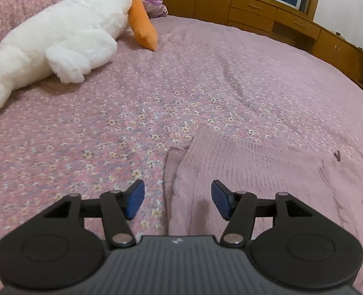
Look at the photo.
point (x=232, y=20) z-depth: 165.7 centimeters.
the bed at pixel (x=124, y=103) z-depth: 31.1 centimeters.
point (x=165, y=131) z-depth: 27.5 centimeters.
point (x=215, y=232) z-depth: 16.3 centimeters.
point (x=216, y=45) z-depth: 63.6 centimeters.
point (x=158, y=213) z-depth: 18.6 centimeters.
